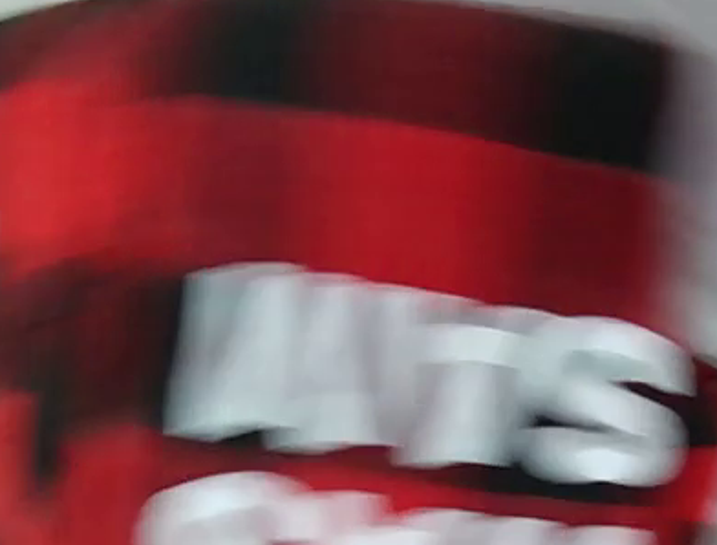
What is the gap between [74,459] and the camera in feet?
0.568

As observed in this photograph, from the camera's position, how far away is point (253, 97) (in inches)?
6.74

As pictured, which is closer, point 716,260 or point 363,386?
point 363,386

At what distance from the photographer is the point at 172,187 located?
6.78 inches

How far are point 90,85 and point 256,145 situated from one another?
4.8cm

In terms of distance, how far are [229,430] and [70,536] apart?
0.176ft

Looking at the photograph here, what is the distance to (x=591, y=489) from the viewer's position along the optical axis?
6.14 inches

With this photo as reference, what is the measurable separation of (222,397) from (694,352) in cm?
11.6

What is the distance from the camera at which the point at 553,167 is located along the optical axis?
0.168 metres

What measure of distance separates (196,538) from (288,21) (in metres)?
0.118

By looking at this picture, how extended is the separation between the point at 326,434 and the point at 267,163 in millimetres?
60

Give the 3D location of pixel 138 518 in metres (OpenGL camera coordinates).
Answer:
(-0.052, -0.055, -0.166)

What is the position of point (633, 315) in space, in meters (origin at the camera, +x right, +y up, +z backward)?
(0.062, -0.009, -0.167)

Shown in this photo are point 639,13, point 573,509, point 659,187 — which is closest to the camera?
point 573,509

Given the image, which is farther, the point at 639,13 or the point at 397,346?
the point at 639,13

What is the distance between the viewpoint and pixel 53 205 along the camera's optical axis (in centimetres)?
18.1

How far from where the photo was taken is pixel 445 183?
0.551 feet

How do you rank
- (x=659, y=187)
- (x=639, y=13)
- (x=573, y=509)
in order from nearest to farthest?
(x=573, y=509), (x=659, y=187), (x=639, y=13)

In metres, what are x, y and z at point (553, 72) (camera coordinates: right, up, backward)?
(0.044, 0.048, -0.173)

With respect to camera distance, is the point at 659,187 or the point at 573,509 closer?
the point at 573,509

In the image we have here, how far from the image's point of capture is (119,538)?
6.57 inches

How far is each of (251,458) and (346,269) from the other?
0.045 metres

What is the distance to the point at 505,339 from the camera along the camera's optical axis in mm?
165
